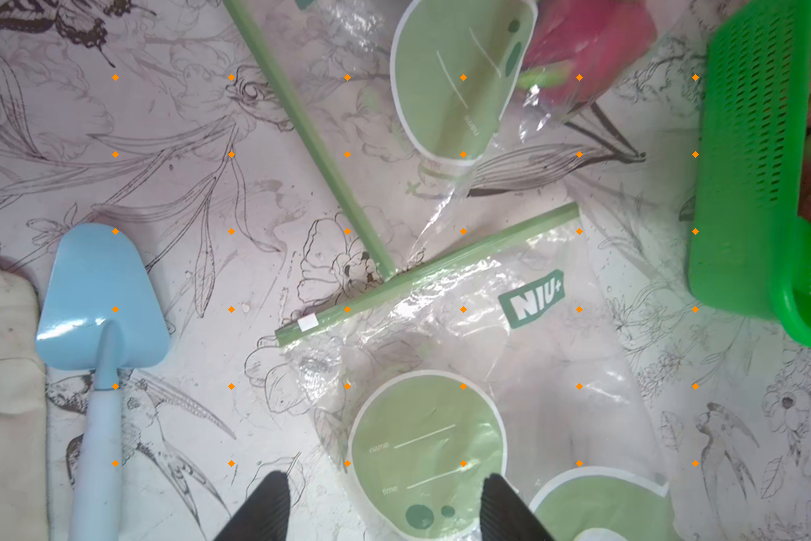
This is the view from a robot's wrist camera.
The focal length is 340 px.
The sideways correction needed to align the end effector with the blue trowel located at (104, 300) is 179 millimetres to the left.
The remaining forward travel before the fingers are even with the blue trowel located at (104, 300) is 130 millimetres.
